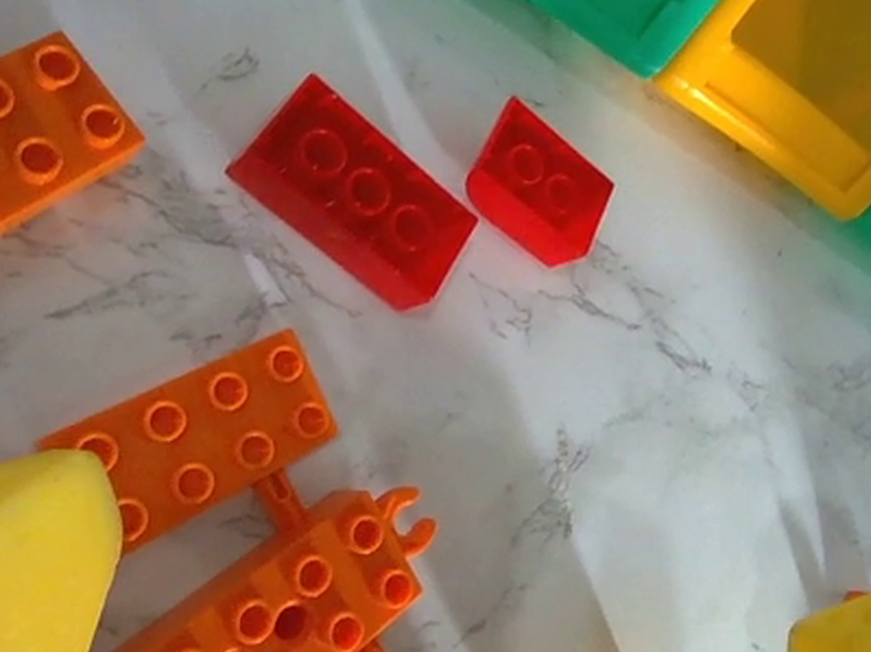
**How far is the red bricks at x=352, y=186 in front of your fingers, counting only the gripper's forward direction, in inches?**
6 in

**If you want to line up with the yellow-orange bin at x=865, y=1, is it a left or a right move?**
right

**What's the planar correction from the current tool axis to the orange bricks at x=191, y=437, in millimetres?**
left 83 mm and down 68 mm

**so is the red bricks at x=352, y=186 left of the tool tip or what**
yes

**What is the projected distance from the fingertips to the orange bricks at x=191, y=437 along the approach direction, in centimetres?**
8 cm

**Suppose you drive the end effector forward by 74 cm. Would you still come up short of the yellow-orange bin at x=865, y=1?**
no

